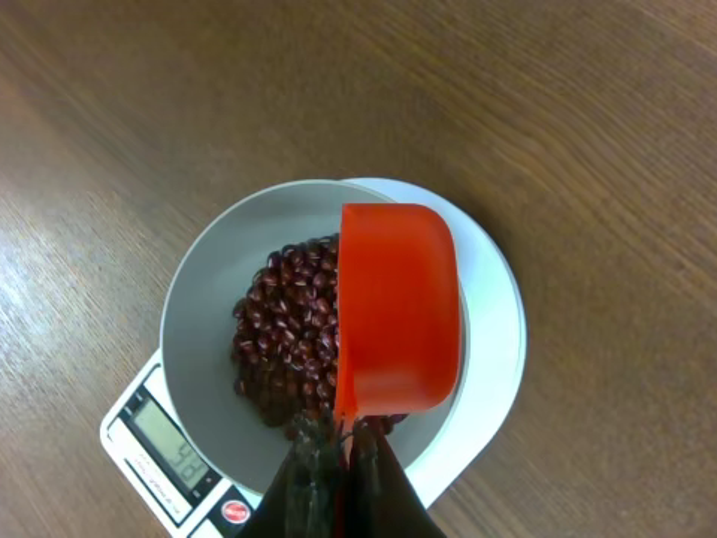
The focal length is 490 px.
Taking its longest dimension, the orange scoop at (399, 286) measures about 5 cm.
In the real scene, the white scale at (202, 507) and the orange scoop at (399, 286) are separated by 21 cm, point to point.
